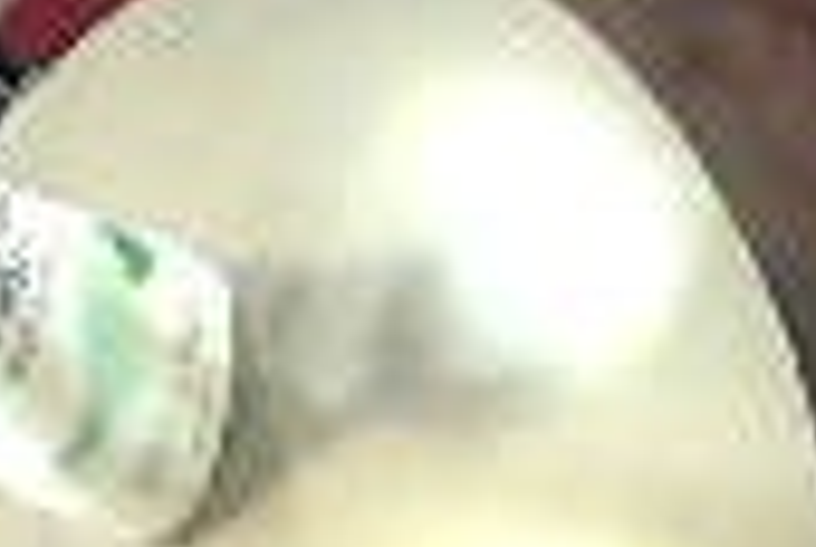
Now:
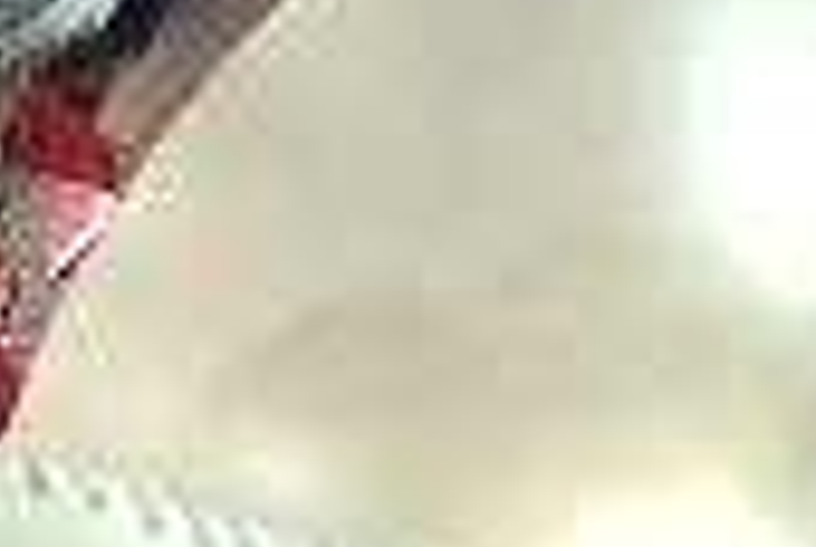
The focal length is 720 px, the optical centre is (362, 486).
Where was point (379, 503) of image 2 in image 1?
out of view
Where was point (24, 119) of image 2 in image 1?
out of view
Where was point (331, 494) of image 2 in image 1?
out of view
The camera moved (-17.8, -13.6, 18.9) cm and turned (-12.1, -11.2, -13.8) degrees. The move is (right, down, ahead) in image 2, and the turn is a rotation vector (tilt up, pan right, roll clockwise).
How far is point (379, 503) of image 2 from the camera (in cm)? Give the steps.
Match in image 1: out of view, so can't triangulate
Depth by eye: about 25.1 cm
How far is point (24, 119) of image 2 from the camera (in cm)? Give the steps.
Match in image 1: out of view, so can't triangulate
Depth by eye: about 159.9 cm
